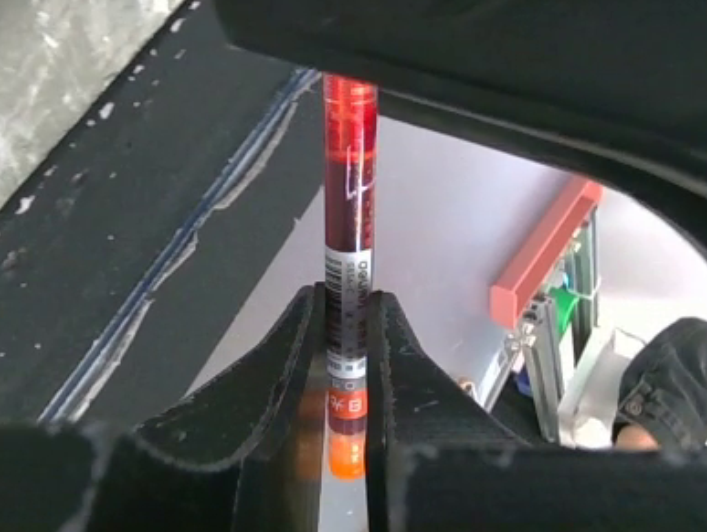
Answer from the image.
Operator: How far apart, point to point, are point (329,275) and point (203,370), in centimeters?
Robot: 18.3 centimeters
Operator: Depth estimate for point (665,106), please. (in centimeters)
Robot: 8.4 centimeters
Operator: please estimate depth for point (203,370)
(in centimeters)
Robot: 30.9 centimeters
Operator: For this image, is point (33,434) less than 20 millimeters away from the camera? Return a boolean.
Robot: false
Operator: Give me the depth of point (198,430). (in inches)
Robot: 3.1 inches
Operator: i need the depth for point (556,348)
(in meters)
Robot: 0.783 meters
